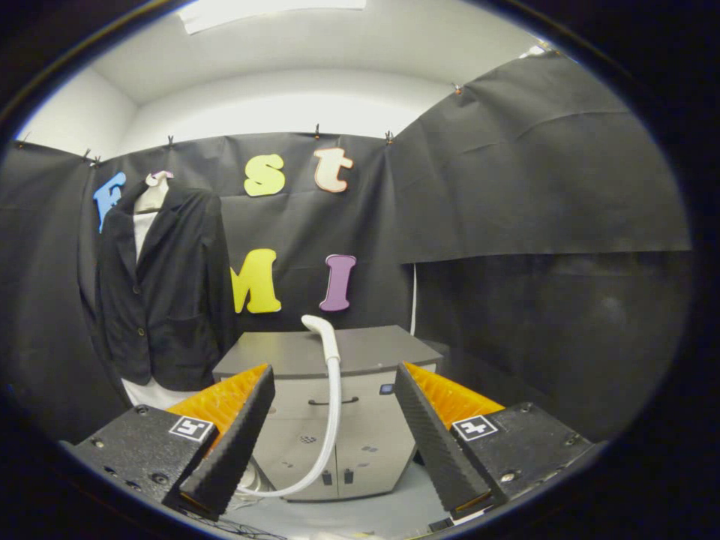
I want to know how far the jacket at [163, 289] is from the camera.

Roughly 18.1 inches.

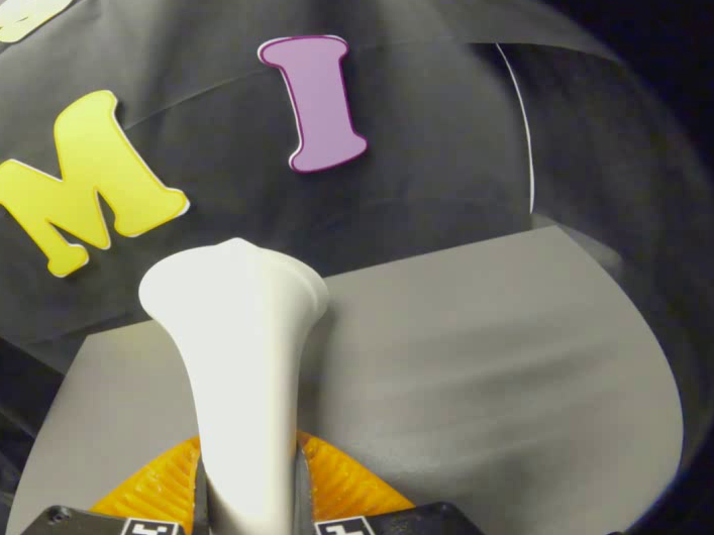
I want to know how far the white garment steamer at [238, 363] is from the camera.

Roughly 5.1 inches.

